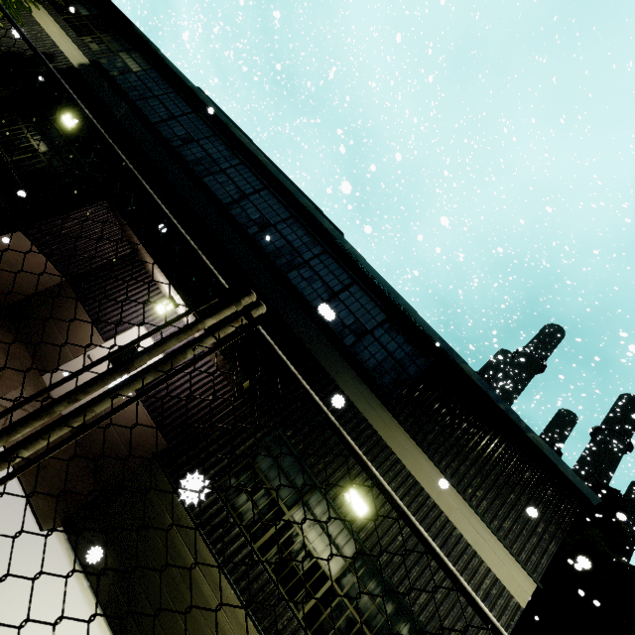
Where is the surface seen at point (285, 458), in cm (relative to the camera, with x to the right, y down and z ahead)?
(-61, 269, 605)

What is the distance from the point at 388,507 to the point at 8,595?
17.2 ft

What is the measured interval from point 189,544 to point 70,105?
1173 centimetres

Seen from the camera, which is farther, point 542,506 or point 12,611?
point 542,506

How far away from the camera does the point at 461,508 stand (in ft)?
19.8

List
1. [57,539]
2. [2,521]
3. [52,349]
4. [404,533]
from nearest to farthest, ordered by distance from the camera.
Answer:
[2,521] < [57,539] < [404,533] < [52,349]

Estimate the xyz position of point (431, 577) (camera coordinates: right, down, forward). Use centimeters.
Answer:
(195, 448, 546)

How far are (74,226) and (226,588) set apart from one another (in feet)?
27.9

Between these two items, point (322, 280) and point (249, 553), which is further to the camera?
point (322, 280)

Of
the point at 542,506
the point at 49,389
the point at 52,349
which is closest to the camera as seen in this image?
the point at 49,389

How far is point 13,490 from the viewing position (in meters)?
4.50

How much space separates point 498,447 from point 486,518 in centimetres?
140

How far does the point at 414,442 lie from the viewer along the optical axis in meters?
6.46

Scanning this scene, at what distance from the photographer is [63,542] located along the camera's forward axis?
4.79 meters

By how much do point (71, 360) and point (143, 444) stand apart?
2883 mm

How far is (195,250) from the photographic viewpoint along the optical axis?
162 centimetres

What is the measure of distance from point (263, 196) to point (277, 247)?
183cm

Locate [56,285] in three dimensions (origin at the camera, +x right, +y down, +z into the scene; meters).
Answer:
(-7.21, -0.89, 8.75)

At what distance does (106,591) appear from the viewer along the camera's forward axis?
4.70 m

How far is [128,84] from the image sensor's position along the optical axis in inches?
404

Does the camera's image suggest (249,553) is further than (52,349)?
No

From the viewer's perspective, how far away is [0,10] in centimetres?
235

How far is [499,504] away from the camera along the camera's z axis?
6191mm
